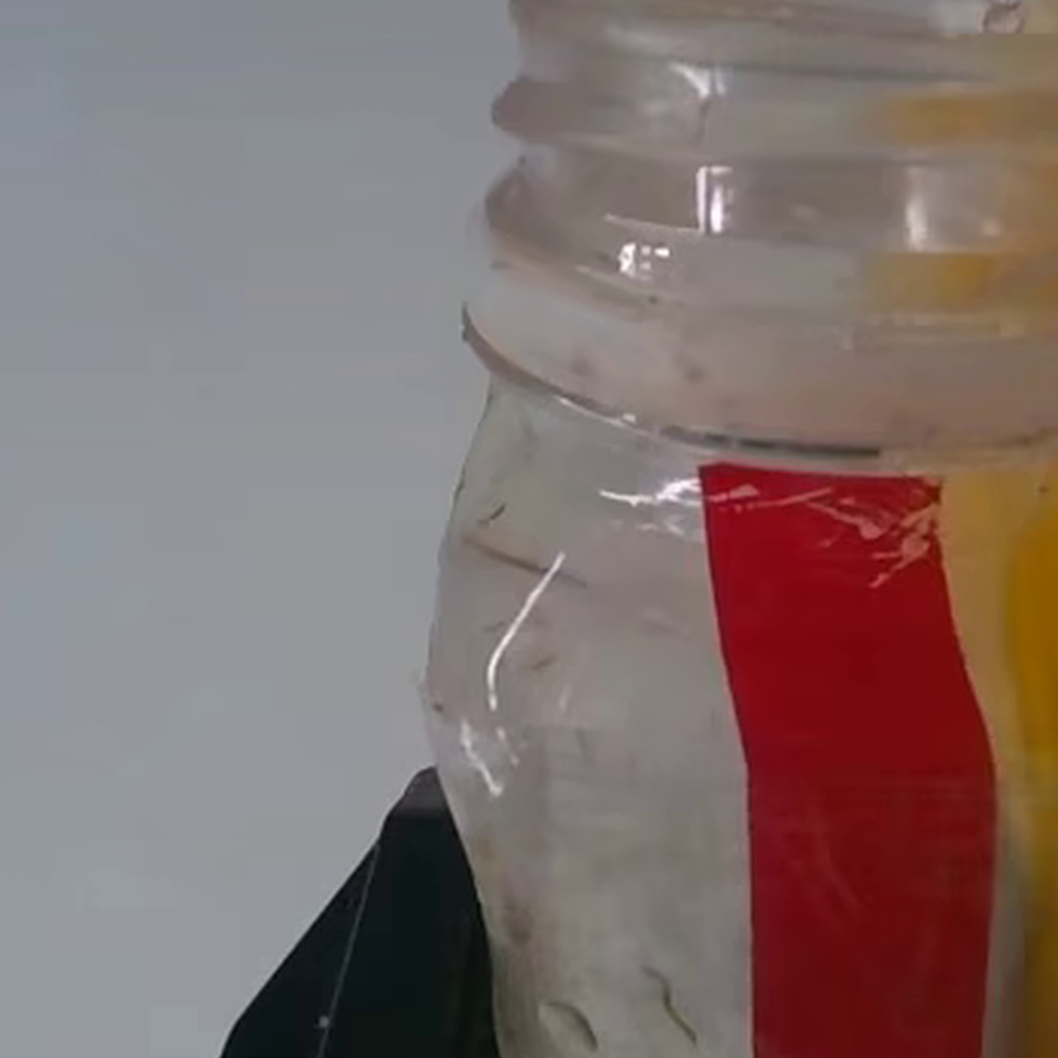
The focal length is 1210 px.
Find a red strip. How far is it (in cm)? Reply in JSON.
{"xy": [867, 755], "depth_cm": 6.2}
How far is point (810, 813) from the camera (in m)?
0.062
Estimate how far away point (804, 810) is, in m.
0.062
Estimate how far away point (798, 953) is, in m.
0.064
